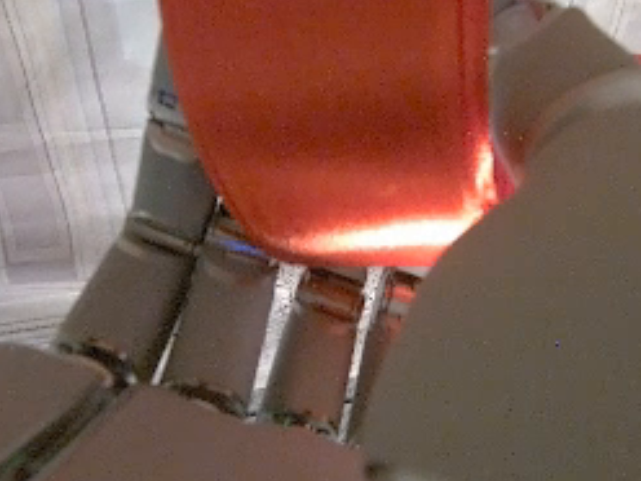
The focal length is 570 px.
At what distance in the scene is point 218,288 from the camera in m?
0.109

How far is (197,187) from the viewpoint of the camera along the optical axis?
110 mm

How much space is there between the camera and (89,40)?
46.4cm

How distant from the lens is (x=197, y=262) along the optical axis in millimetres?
110

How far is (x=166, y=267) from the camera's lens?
107 mm

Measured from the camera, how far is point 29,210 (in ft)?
1.756

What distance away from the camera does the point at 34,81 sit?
47.6 cm

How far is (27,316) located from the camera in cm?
59.1
